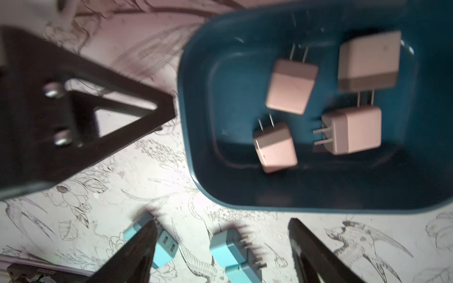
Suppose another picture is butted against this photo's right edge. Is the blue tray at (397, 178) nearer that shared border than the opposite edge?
Yes.

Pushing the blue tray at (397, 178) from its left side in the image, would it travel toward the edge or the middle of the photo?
The edge.

